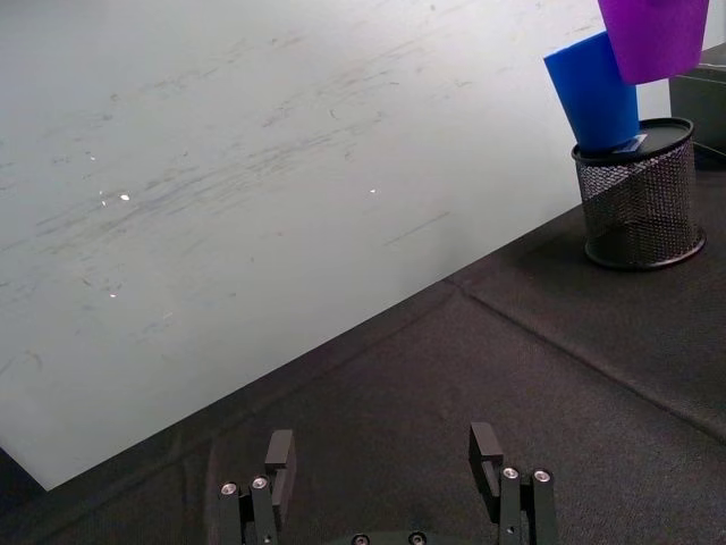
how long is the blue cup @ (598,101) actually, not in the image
~8.3 cm
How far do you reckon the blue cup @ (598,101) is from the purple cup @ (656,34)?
~5.9 cm
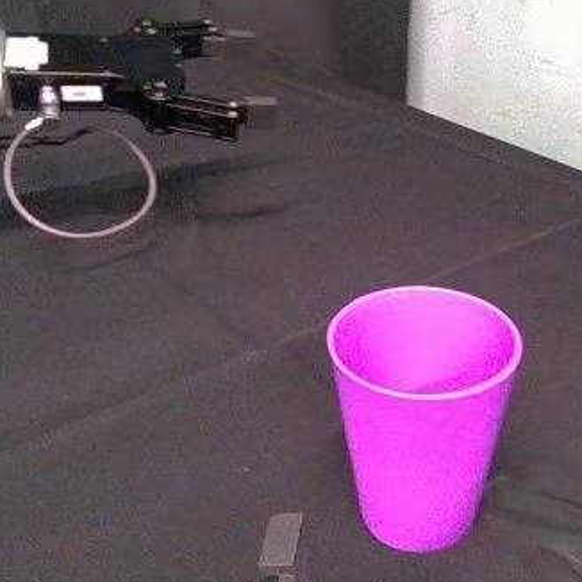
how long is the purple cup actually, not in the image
~9.4 cm
